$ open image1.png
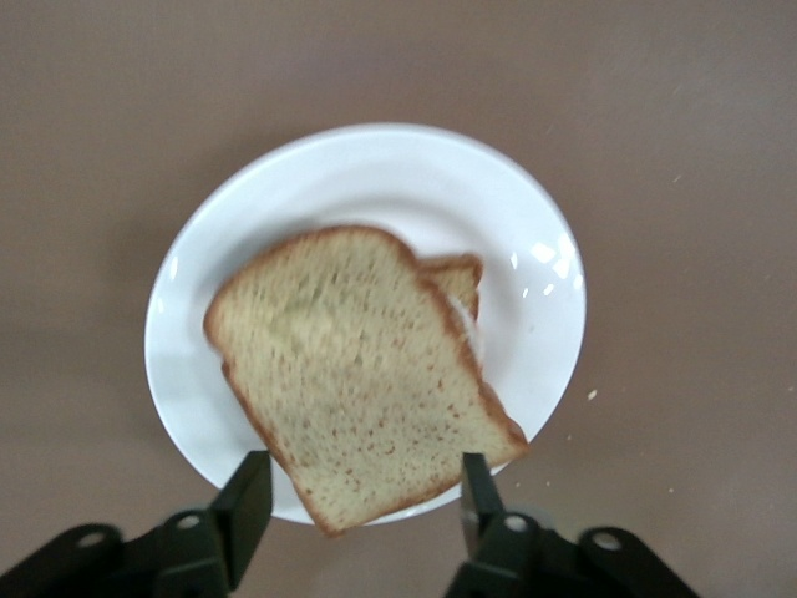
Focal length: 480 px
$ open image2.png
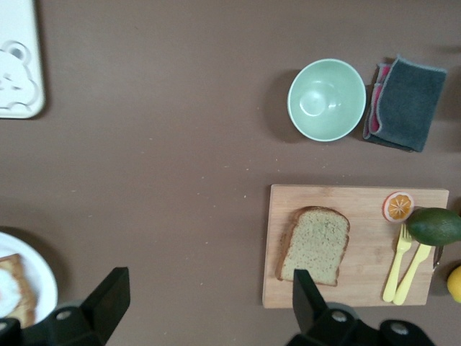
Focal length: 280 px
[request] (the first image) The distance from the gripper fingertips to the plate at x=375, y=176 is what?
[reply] 13.1 centimetres.
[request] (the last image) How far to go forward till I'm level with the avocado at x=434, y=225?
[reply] 27.9 centimetres.
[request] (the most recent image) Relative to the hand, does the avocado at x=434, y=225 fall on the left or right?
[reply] Right.
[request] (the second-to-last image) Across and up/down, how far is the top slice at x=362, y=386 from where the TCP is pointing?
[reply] 0.6 centimetres left, 1.4 centimetres up.
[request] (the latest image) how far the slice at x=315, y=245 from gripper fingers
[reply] 36.2 centimetres.
